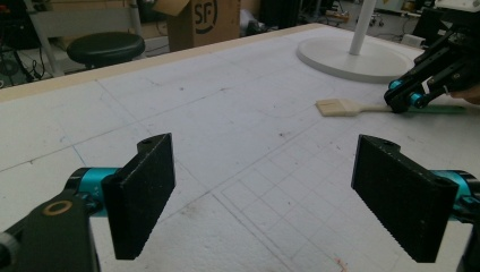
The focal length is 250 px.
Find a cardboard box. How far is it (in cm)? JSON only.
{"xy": [202, 19], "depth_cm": 165.8}
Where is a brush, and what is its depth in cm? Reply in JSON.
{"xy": [339, 107], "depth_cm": 31.1}
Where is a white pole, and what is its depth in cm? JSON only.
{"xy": [366, 13], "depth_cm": 41.8}
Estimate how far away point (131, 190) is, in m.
0.068
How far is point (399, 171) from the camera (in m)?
0.077
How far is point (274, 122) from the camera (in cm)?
28.1
